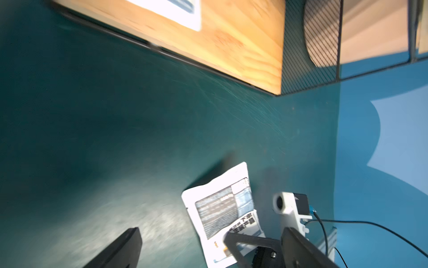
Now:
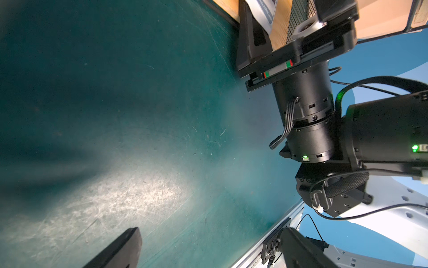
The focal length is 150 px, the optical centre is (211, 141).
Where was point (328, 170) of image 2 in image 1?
moved
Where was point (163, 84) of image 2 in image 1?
[150, 140]
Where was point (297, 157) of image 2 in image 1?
moved
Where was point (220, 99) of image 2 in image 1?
[214, 142]
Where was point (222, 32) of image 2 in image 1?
[210, 81]
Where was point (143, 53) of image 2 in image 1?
[129, 117]
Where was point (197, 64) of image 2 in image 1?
[186, 114]
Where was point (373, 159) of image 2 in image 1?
moved
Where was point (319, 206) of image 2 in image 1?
moved
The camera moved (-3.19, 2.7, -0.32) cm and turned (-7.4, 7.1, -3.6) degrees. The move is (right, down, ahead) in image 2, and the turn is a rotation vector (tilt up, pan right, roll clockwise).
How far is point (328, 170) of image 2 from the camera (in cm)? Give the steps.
In image 1: it moved, so can't triangulate
Depth ≈ 17.4 cm
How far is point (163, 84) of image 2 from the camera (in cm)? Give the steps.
In image 1: (150, 140)
Lens distortion: small
With the camera's turn undone = (150, 140) rotated by (7.4, -7.1, 3.6) degrees = (127, 115)
Disparity in x = 127 - 163 = -36 px
Pixels from centre = 127 - 211 = -84 px
Depth = (focal length × move right - pixels from centre × move ahead) / disparity = (150 × (-3.19) - (-84) × (-0.32)) / (-36) = (-478.5 - 26.88) / (-36) = -505.38 / (-36) = 14.0 cm
